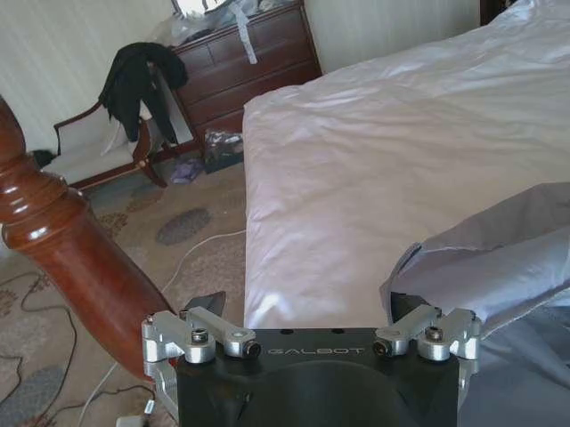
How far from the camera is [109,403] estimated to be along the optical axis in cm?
120.3

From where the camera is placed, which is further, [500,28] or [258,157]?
[500,28]

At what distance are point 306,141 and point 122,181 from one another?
2.85 metres

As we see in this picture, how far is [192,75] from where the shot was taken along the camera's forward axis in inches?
105.67

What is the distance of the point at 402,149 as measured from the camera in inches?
26.79

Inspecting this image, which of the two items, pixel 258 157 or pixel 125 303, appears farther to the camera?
pixel 258 157

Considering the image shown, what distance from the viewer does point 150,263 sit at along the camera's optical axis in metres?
1.90

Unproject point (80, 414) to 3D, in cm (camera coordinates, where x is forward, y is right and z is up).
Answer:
(120.1, -71.1, -67.8)

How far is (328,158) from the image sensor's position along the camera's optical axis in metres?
0.75

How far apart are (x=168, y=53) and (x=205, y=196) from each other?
3.589 ft

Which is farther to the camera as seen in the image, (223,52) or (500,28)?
(223,52)

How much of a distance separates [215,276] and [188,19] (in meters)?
2.05

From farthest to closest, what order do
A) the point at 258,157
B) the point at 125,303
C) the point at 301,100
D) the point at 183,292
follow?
the point at 183,292 → the point at 301,100 → the point at 258,157 → the point at 125,303

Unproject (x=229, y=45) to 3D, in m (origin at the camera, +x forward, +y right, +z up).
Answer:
(2.607, -0.427, 1.290)

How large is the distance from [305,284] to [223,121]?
263.1cm

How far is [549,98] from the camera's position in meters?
0.67

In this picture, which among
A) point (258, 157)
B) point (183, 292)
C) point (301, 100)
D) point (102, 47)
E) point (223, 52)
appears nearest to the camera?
point (258, 157)

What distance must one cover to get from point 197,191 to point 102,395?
1.51 metres

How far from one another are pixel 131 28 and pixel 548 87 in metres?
3.13

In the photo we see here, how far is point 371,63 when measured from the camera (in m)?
1.33

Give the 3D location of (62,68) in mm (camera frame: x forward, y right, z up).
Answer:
(2970, -1911, 1286)

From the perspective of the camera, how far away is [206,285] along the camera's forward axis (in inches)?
62.11

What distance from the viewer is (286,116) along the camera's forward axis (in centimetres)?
109.7
